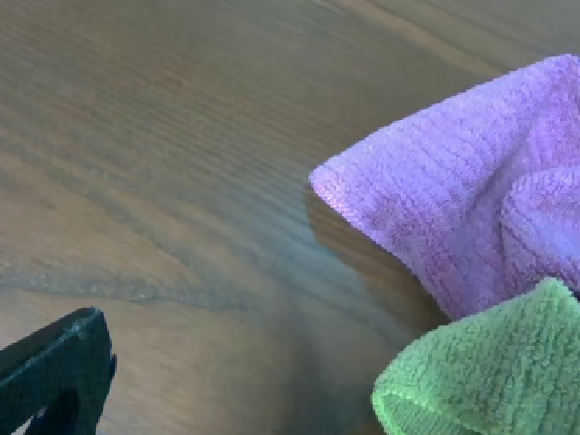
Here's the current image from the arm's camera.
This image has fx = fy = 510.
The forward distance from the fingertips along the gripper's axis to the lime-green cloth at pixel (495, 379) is 0.033 m.
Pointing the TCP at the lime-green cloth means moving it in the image down.
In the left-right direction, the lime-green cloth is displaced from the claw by 0.042 m to the right.
